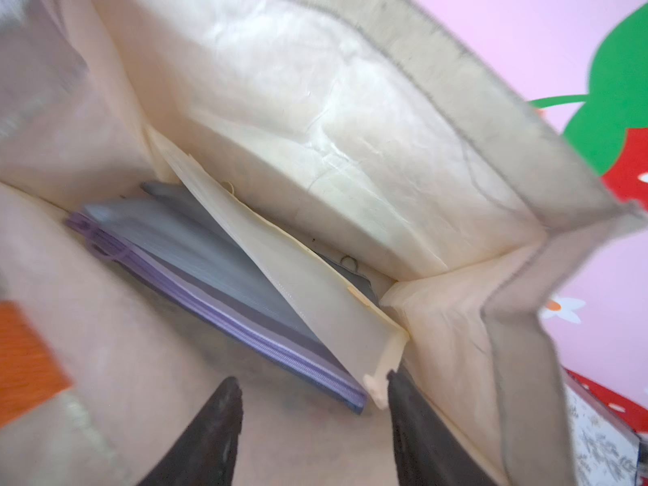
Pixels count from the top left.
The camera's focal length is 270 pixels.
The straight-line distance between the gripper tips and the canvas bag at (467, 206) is 14.5 cm.
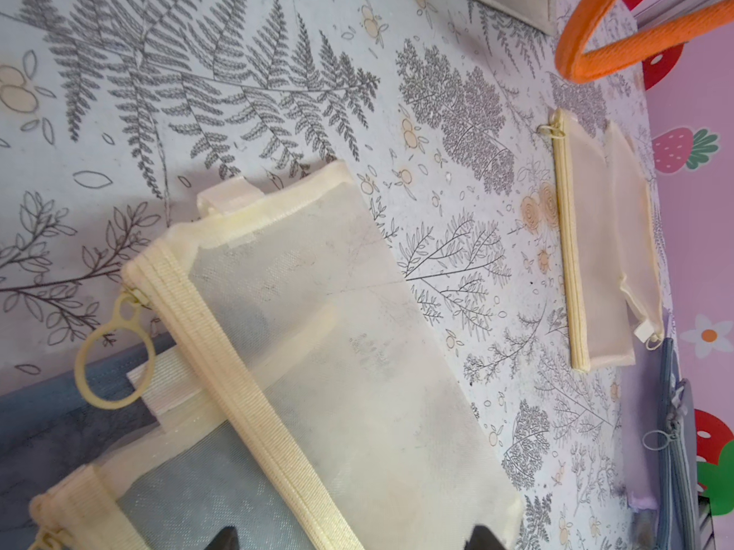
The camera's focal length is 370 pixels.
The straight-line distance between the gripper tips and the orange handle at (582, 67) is 27.1 cm.
